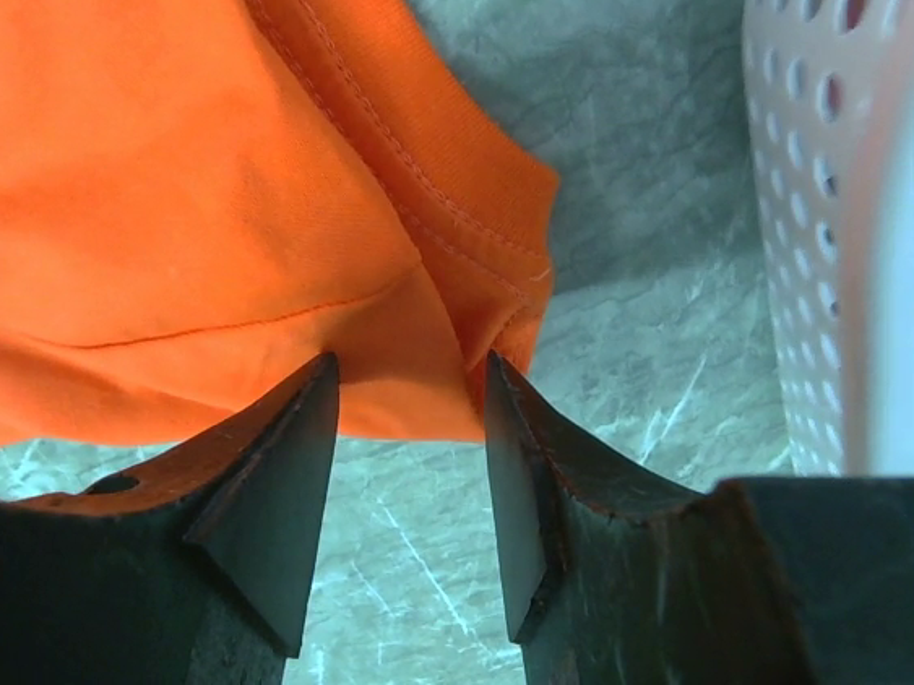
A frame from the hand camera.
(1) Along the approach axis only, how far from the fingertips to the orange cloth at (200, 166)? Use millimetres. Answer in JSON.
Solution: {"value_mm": 25}
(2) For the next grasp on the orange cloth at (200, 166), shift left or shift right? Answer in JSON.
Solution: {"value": "left"}
